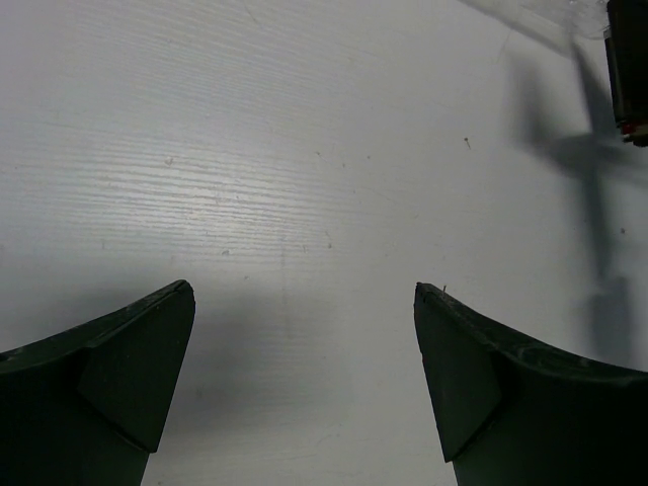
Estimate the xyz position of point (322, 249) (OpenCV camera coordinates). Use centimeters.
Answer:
(0.4, 0.2, 25.9)

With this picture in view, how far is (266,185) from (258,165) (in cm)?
1.3

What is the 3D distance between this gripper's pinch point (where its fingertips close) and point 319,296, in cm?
11.0

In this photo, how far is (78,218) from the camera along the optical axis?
0.674ft

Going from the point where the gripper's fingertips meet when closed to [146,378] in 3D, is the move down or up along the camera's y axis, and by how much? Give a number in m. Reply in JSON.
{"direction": "down", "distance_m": 0.020}

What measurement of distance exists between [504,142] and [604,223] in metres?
0.142

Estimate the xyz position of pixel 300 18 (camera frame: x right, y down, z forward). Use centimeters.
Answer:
(-1.0, -14.6, 25.2)

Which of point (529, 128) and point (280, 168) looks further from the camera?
point (529, 128)

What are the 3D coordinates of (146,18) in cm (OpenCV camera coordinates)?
(-9.4, -12.6, 21.8)

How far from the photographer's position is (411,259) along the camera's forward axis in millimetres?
286

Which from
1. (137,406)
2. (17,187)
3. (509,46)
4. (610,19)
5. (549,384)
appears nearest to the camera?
(549,384)

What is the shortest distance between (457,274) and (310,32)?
200mm

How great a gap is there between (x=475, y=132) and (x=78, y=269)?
0.942 ft

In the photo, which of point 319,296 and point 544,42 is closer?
point 319,296

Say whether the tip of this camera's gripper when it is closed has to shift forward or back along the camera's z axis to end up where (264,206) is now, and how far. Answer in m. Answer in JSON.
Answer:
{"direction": "forward", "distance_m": 0.095}

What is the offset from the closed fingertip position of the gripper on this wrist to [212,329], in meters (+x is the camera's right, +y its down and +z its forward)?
(-0.055, 0.032, 0.082)

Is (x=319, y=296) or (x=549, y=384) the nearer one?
(x=549, y=384)

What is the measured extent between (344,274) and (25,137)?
192mm

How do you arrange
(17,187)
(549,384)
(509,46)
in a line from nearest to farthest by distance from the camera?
1. (549,384)
2. (17,187)
3. (509,46)

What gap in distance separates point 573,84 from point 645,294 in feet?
0.725

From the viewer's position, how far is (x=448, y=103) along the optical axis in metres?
0.298

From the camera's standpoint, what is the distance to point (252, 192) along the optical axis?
0.790ft

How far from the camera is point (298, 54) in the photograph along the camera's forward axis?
25.2cm

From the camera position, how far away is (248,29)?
0.239 meters

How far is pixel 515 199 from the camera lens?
32.5 centimetres

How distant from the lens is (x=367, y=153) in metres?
0.271

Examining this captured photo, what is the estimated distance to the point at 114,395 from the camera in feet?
0.307
